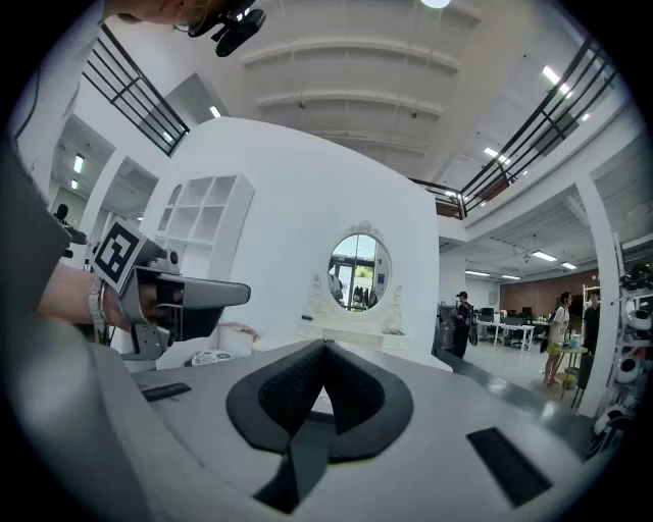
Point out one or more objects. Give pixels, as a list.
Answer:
- mirror (360, 270)

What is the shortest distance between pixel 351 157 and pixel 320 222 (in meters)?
0.762

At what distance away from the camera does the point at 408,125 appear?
3.437 metres

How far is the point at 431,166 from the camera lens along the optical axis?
3.961 meters

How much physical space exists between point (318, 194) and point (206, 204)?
0.952m

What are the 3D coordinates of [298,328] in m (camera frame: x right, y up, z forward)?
(-0.182, -0.445, 0.928)

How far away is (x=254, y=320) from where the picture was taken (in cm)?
103.9

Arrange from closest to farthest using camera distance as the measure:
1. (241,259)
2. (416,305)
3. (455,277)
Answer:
1. (416,305)
2. (241,259)
3. (455,277)

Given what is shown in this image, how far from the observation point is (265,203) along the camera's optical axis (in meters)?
1.240

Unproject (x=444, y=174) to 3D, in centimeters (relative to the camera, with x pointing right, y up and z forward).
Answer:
(366.0, 264.4, 374.9)

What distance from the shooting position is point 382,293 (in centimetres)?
103.4

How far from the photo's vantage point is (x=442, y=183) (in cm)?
389.0

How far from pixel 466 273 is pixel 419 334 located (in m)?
4.926

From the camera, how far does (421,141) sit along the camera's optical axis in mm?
3801

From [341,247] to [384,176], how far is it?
771mm

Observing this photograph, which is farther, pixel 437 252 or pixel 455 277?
pixel 455 277

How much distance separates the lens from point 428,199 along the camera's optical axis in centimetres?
118.2

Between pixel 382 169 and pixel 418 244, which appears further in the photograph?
pixel 382 169
